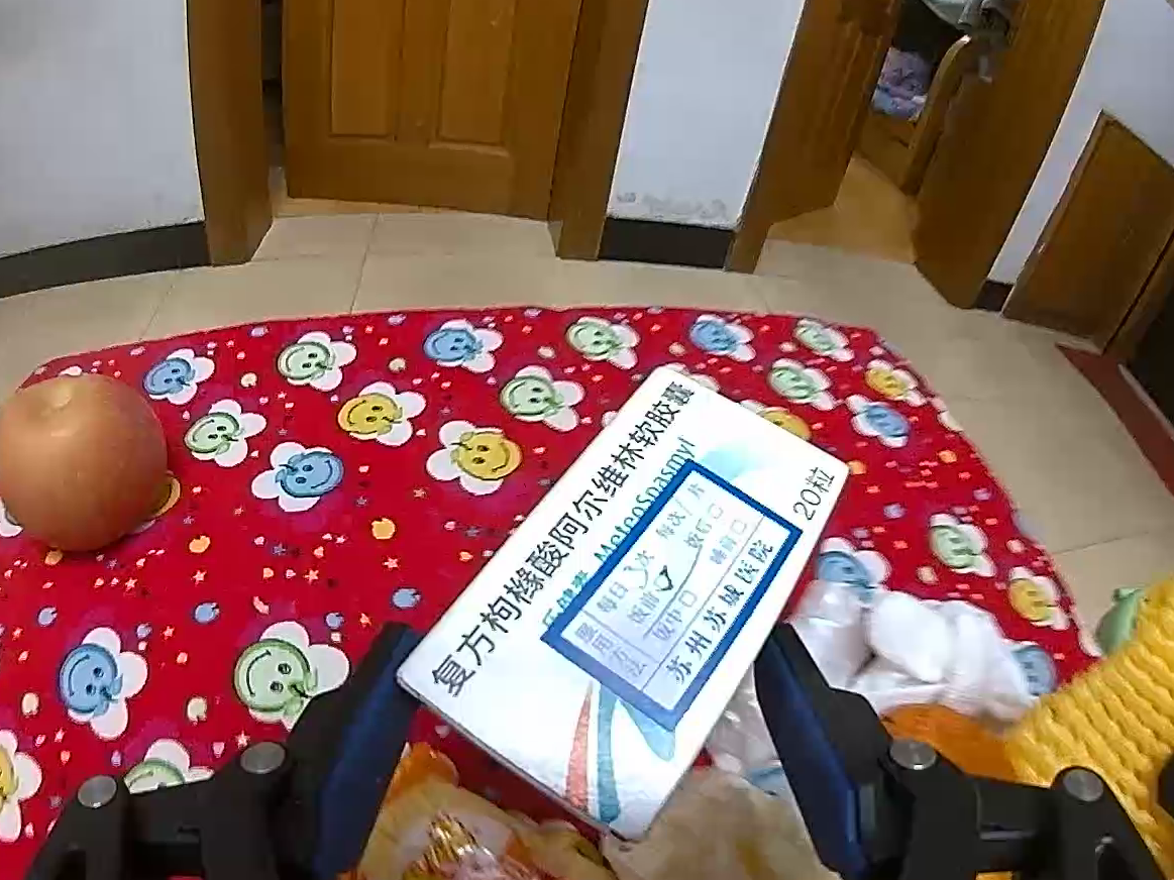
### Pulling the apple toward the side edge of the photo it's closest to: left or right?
left

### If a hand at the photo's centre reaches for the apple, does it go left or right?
left

